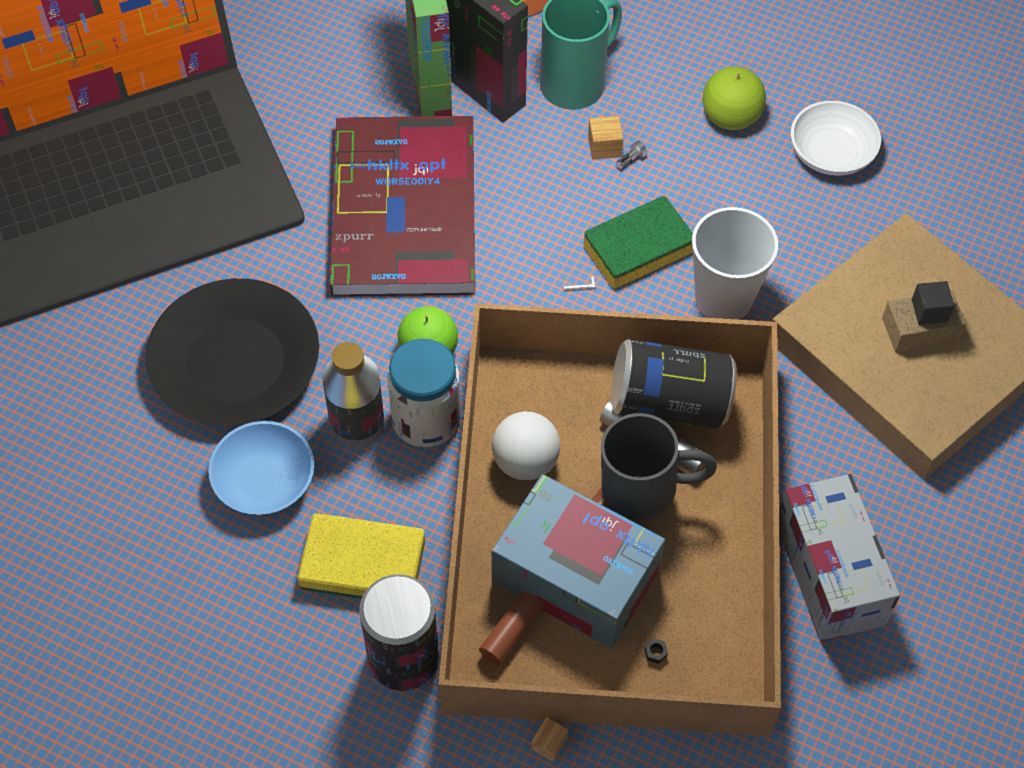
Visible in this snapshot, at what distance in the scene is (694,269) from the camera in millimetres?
1761

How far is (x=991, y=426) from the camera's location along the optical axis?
1.745 meters

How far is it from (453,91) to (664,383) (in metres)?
0.491

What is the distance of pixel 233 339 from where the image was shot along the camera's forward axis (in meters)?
1.786

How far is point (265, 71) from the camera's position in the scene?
1972 millimetres

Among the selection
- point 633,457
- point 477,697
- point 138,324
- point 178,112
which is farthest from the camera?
point 178,112

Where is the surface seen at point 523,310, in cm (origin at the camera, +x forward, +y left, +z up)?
(172.2, -1.1, 7.3)

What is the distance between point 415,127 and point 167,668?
65.6cm

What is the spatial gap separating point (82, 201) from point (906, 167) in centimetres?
89.8

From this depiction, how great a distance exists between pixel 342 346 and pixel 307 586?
22.9cm

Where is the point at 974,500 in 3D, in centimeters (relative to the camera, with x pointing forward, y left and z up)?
(170.3, -45.4, -11.4)

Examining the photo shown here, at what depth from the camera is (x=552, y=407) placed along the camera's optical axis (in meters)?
1.749

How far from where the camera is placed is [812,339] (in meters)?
1.746

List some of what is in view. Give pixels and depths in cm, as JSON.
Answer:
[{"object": "ball", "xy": [526, 445], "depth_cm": 165.6}, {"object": "bottle", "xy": [353, 396], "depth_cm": 164.6}]

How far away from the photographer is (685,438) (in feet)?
5.683

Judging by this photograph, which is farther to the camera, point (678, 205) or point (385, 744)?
point (678, 205)

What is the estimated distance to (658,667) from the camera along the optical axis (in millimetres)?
1610

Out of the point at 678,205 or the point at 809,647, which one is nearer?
the point at 809,647
